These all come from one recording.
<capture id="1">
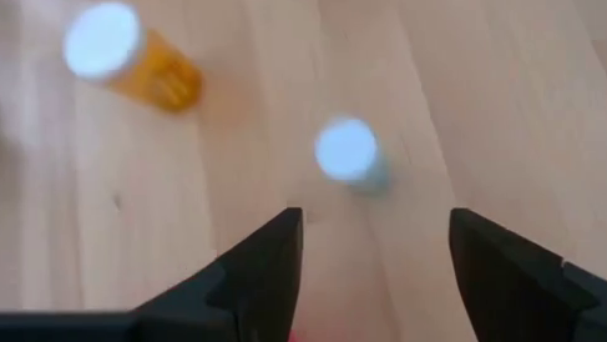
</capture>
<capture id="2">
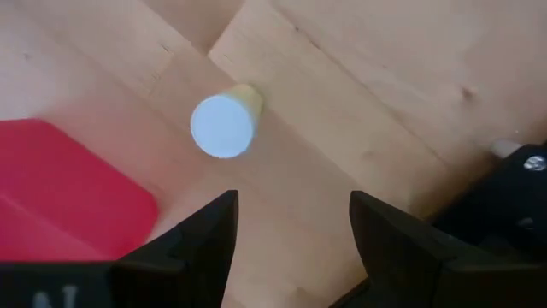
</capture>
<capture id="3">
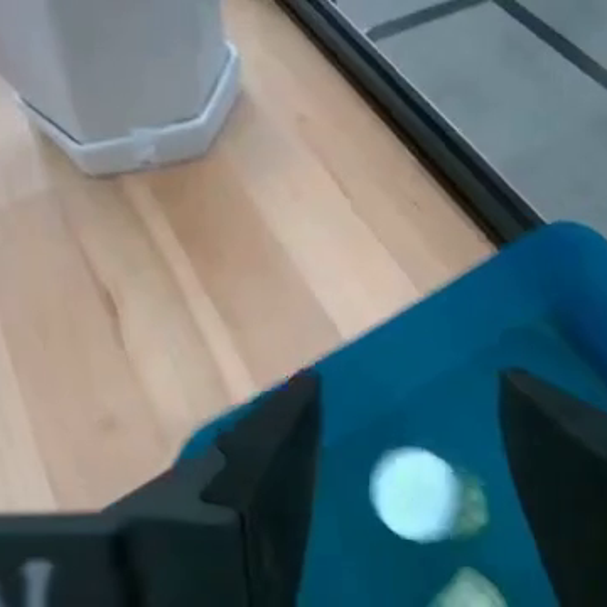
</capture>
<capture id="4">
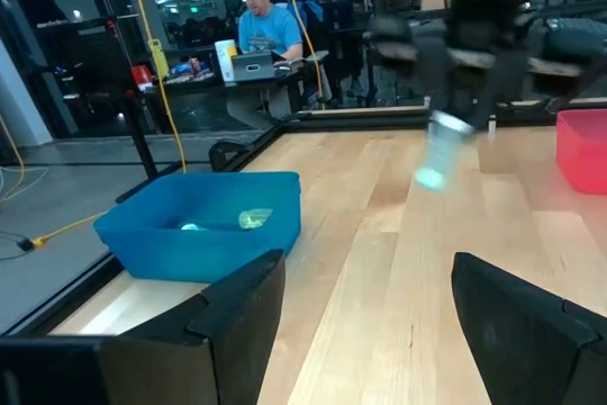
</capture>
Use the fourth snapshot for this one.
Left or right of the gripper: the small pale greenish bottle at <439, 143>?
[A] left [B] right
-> B
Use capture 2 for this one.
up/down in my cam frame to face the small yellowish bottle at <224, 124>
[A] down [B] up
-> B
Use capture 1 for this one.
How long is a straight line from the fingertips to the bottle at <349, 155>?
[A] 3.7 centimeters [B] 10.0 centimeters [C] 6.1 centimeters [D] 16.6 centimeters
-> C
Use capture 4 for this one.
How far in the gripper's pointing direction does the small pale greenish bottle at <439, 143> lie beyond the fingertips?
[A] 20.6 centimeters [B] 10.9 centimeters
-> A
